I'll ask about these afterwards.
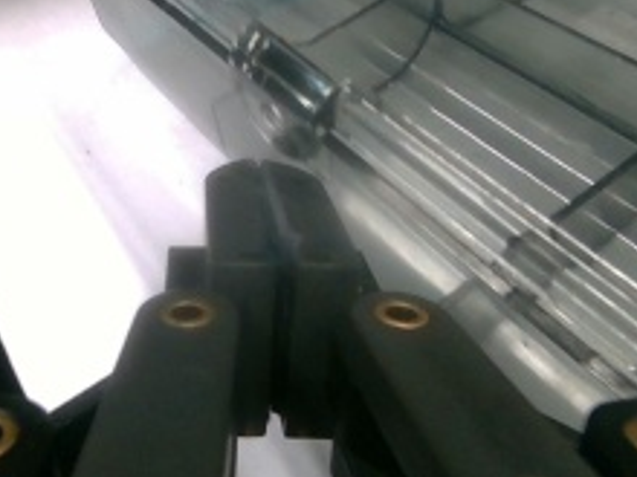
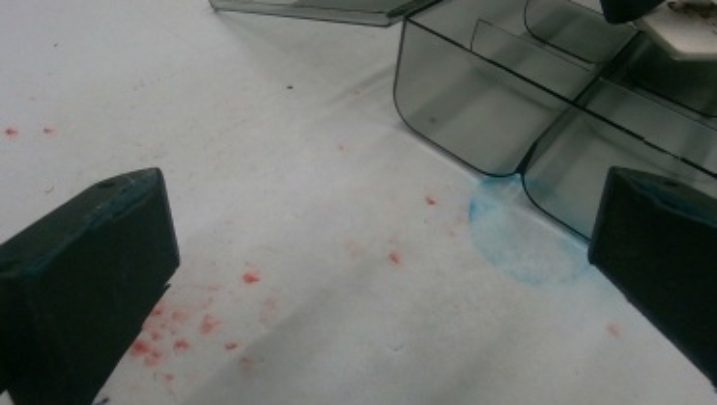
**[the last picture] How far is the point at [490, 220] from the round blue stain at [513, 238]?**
About 0.4 inches

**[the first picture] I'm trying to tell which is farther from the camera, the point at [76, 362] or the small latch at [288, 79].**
The point at [76, 362]

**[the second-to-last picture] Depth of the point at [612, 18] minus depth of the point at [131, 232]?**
About 1.1 inches

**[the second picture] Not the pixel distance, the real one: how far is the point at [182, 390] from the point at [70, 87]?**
About 5.5 inches

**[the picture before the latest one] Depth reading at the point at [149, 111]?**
About 6.2 inches

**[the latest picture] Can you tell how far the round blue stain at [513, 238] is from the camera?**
About 5.8 inches

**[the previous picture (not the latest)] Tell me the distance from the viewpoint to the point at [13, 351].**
About 4.8 inches

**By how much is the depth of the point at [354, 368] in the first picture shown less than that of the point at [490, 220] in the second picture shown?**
3.2 inches

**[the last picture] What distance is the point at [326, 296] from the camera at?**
About 5.0 inches

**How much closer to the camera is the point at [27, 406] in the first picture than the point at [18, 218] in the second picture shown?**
2.9 inches

